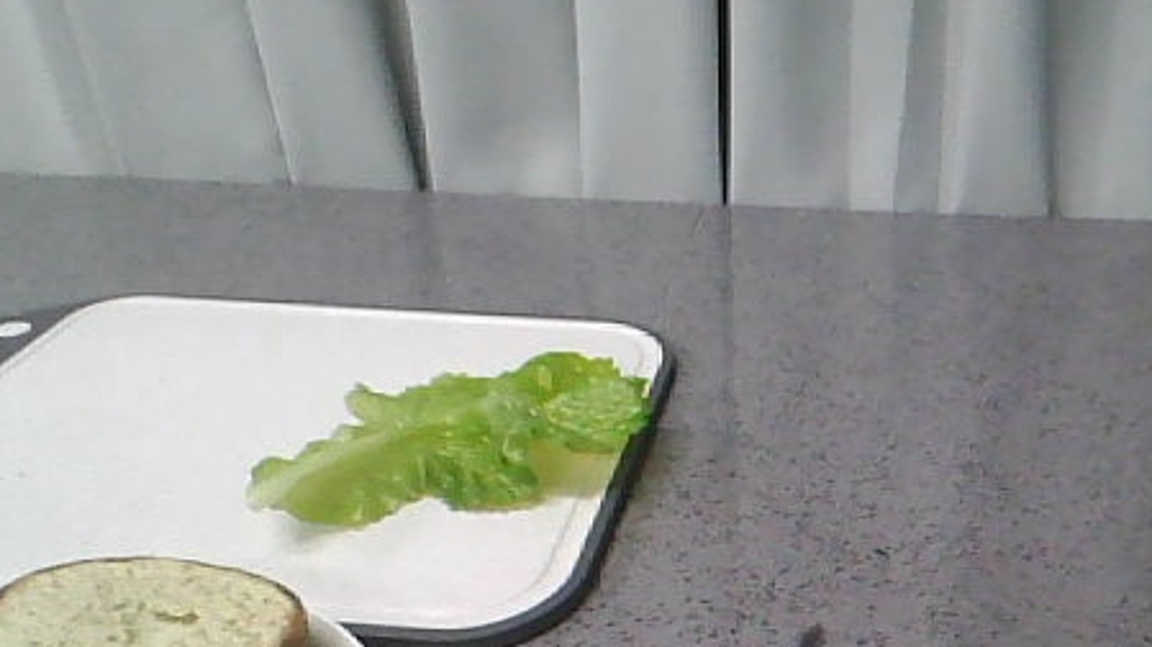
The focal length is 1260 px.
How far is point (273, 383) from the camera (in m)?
0.578
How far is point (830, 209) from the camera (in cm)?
79.0
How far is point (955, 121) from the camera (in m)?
0.756
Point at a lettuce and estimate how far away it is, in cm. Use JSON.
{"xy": [470, 440], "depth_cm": 50.2}
